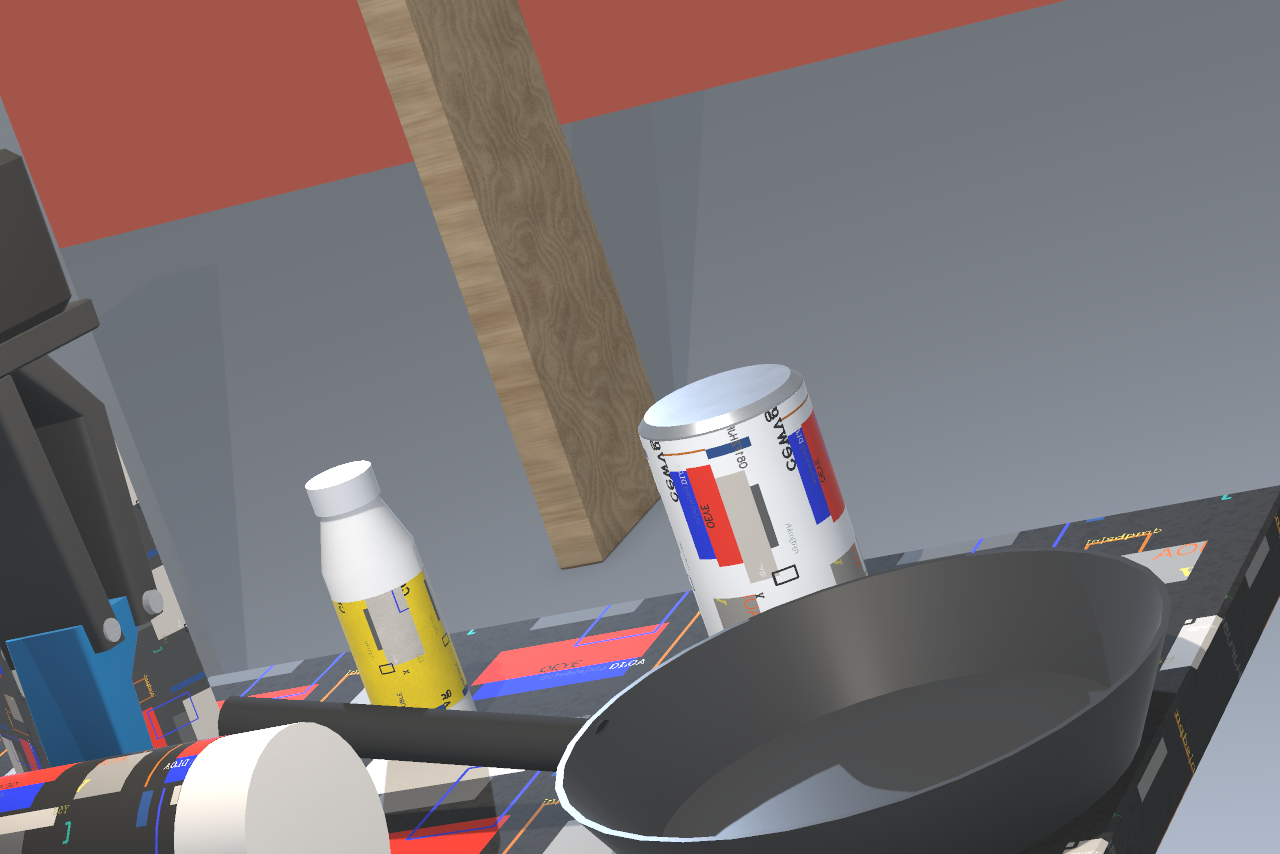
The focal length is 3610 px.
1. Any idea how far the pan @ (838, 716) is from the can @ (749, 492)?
My estimate is 0.12 metres.
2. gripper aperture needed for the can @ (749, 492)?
About 0.07 metres across.
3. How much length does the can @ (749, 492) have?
Roughly 0.11 metres.
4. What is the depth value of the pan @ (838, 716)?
Looks like 1.44 metres.
